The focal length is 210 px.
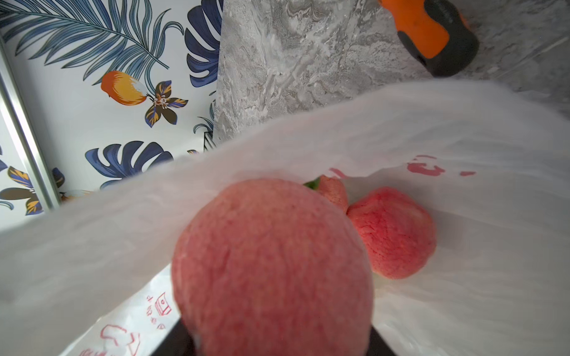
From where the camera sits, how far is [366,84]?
0.224 metres

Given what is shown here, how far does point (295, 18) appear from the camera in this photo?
0.292 m

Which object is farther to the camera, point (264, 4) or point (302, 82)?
point (264, 4)

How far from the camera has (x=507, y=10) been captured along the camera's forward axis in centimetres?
14.4

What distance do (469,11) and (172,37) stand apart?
21.41 inches

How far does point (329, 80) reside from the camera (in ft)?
0.851

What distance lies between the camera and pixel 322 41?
26.0 centimetres

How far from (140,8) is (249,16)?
0.246m

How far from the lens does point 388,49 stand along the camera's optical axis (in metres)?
0.202

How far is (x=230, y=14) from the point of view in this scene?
1.437ft

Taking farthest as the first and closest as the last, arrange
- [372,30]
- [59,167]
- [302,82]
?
1. [59,167]
2. [302,82]
3. [372,30]

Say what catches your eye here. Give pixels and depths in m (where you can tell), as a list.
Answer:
- pink peach (272,269)
- red fruit (392,231): 0.168 m
- bag (486,249)

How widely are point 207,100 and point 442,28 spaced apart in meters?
0.570

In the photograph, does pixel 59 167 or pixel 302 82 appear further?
pixel 59 167

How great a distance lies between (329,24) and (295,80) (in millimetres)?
77

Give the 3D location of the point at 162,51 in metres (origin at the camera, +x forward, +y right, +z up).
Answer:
(0.475, -0.291, 0.278)

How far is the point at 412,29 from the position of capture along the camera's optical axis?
0.523 ft

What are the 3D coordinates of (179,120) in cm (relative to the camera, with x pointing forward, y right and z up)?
(57.8, -30.2, 15.4)
